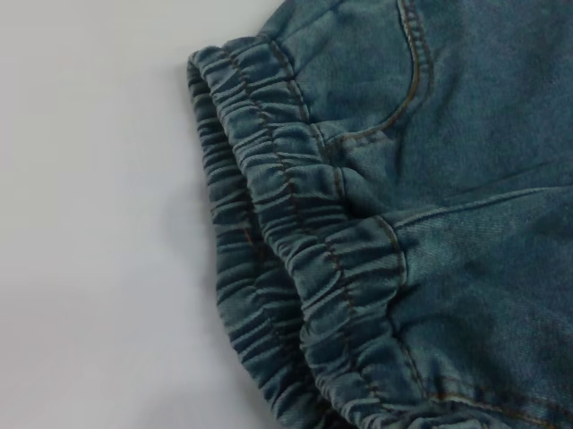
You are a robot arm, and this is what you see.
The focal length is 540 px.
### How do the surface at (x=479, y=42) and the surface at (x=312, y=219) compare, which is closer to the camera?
That's the surface at (x=312, y=219).

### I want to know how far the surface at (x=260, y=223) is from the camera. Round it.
Looks like 24 centimetres.

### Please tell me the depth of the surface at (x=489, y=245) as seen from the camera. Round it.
It's roughly 25 centimetres from the lens.

